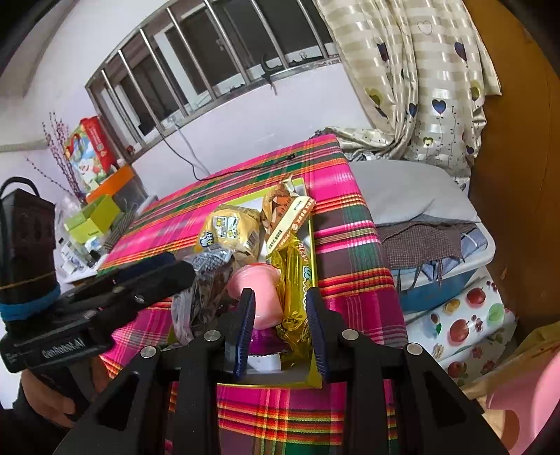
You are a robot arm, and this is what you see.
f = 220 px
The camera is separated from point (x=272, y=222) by 248mm.
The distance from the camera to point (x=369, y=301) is 176mm.
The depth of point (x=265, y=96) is 625mm.
